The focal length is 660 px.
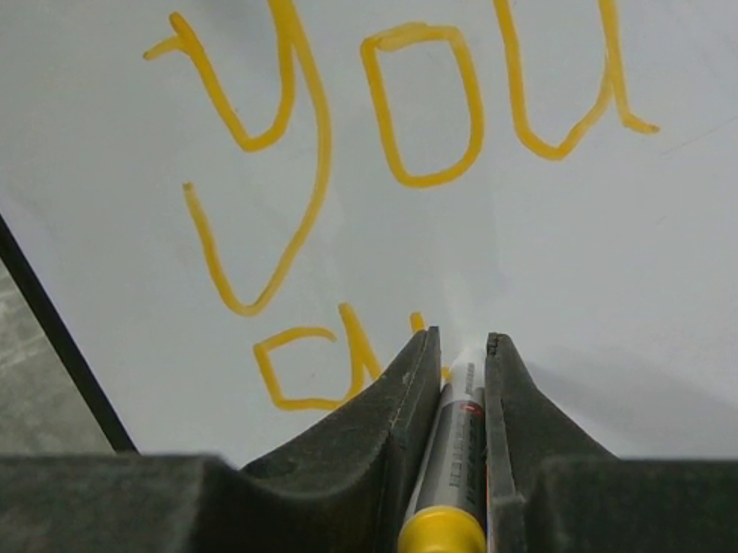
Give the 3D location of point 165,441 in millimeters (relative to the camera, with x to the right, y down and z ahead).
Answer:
(-60, 50, 213)

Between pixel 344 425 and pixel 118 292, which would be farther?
pixel 118 292

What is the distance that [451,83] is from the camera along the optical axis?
0.570 ft

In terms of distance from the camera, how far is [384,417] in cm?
9.7

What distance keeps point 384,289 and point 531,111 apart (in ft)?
0.214

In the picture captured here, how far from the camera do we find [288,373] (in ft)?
0.666

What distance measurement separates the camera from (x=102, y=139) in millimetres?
185

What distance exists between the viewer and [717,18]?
0.162m

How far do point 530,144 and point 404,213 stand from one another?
0.131 feet

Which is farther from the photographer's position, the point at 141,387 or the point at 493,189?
the point at 141,387

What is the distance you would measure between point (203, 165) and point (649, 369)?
0.143 m

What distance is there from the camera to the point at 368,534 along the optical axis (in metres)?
0.064

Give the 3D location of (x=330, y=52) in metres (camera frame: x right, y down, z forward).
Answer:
(-0.009, -0.058, 0.174)

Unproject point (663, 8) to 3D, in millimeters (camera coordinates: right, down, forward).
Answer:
(78, -72, 163)

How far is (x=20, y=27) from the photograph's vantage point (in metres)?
0.178

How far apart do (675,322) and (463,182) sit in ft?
0.256

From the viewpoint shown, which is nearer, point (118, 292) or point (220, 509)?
point (220, 509)

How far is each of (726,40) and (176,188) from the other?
0.155m

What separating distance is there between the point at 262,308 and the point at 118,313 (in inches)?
1.57

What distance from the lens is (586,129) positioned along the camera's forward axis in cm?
17.4

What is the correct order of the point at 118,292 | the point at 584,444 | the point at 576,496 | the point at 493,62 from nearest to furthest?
the point at 576,496 < the point at 584,444 < the point at 493,62 < the point at 118,292

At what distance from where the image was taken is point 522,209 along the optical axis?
7.16 inches

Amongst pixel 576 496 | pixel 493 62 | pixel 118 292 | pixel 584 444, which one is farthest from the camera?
pixel 118 292
